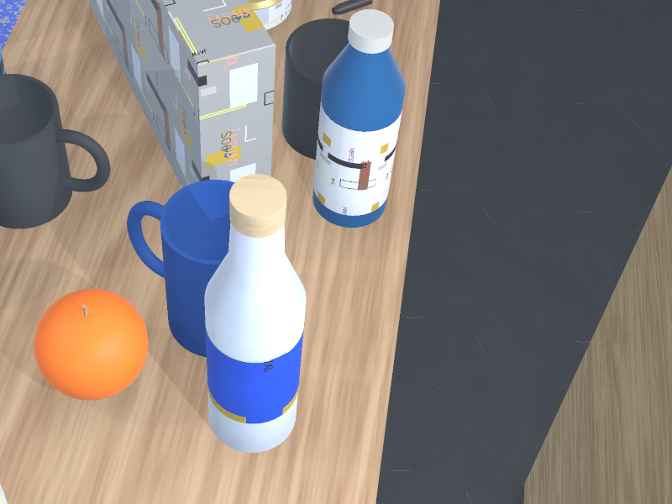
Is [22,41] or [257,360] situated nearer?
[257,360]

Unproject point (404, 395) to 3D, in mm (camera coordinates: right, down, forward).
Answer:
(110, 230, 1782)

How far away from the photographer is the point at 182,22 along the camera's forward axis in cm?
74.4

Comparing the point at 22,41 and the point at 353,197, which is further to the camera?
the point at 22,41

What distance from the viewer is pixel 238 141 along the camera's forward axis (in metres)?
0.795

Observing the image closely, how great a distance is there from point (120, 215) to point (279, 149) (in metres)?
0.143

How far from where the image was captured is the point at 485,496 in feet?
5.525

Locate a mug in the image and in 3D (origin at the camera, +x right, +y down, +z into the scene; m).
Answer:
[39,157], at (-0.213, -0.068, 0.797)

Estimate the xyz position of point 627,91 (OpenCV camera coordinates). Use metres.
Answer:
(0.591, -0.325, 2.254)

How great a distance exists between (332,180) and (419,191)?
4.028 feet

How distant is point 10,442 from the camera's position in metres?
0.737

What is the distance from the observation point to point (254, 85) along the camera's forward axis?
758mm

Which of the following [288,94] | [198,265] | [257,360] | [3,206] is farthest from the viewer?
[288,94]

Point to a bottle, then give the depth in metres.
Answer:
(254,323), 0.630 metres

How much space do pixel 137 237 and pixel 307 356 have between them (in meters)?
0.147

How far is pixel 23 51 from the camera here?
0.964 metres

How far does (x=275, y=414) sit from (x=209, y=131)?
0.669ft

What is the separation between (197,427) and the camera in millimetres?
754

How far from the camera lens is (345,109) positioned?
77.2cm
